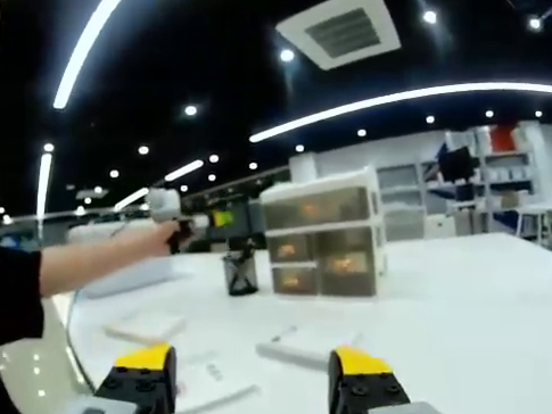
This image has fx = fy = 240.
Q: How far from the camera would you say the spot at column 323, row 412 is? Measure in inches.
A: 5.7
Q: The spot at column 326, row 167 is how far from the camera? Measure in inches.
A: 224.3
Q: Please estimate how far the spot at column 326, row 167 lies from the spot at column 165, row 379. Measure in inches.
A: 230.6
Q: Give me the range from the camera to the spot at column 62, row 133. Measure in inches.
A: 104.3
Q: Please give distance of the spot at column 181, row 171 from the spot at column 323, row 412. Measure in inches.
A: 224.2
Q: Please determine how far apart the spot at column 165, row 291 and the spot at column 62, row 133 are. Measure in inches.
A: 157.6
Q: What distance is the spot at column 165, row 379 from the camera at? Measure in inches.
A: 2.7
